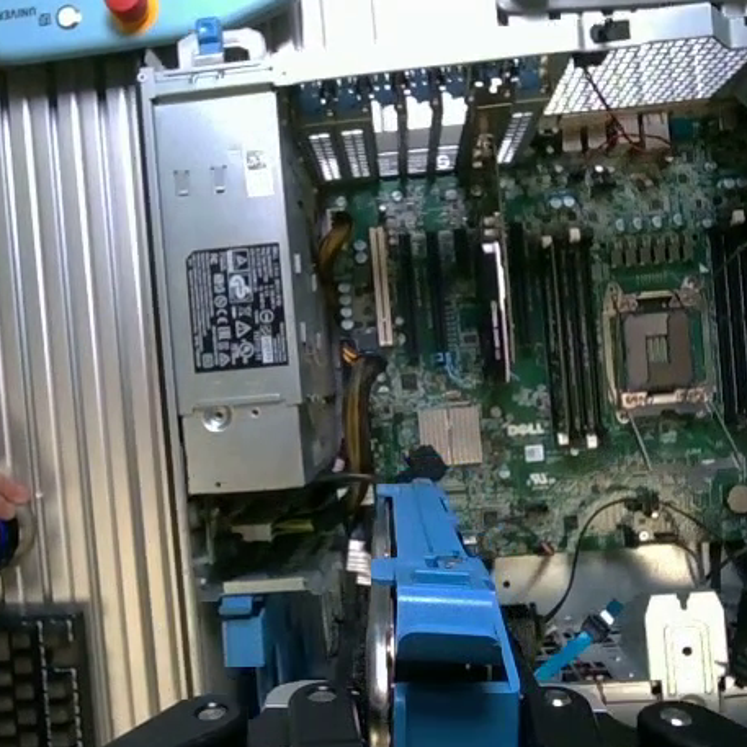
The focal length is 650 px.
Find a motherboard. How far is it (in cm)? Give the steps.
Position in the image: (569, 309)
Opposite edges: (541, 133), (581, 518)
Size in pixels = sqrt((581 - 541)^2 + (518 - 133)^2) = 387 px
True size ≈ 28.4 cm
Depth = focal length * true size / size in pixels = 650 * 28.4 / 387 = 47.7 cm
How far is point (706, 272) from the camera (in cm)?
46.8
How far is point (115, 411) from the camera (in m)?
0.518
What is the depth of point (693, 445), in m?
0.472
